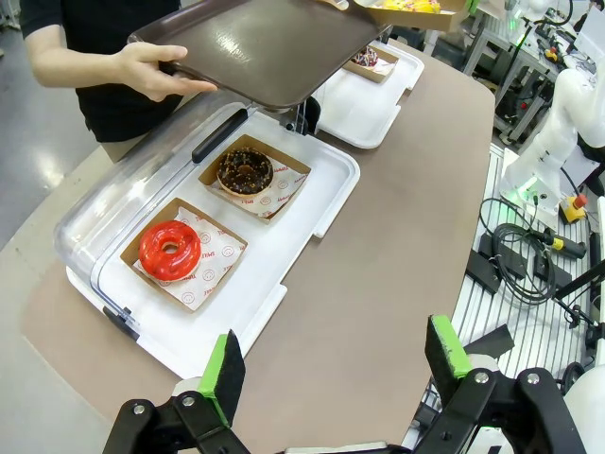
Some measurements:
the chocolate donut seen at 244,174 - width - 89mm
